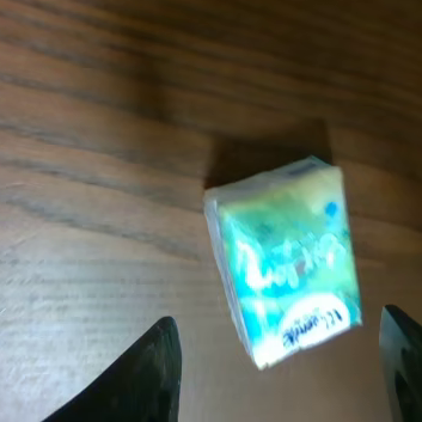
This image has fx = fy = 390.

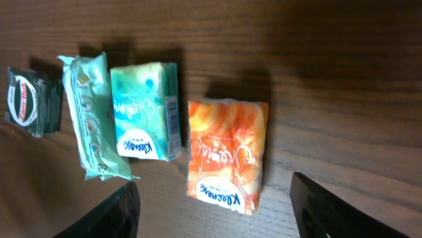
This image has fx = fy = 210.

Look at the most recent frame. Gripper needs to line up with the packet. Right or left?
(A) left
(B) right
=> A
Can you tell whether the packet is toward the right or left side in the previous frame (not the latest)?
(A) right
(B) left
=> A
